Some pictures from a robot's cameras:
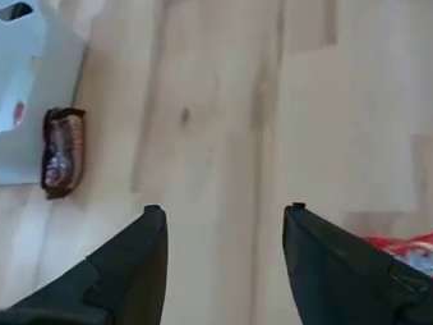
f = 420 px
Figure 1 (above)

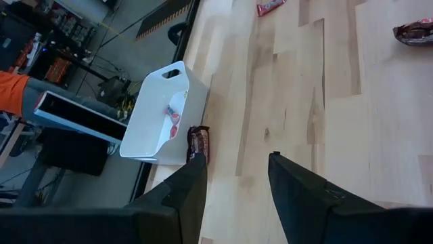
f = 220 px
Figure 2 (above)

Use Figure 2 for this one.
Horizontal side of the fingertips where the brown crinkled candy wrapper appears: right
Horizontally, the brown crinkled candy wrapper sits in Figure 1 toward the left.
